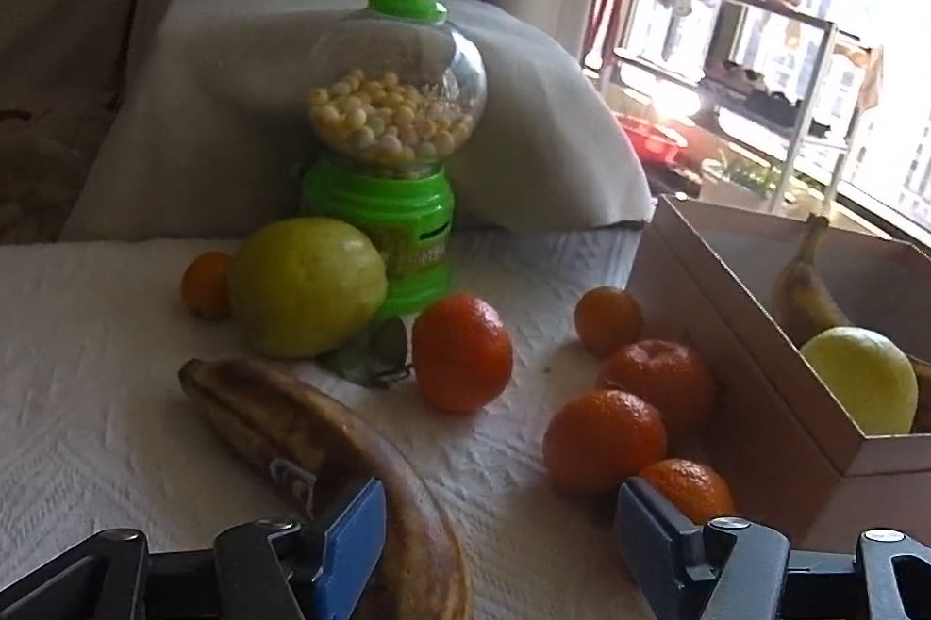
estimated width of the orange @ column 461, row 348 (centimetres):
3.9
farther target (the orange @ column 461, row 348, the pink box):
orange
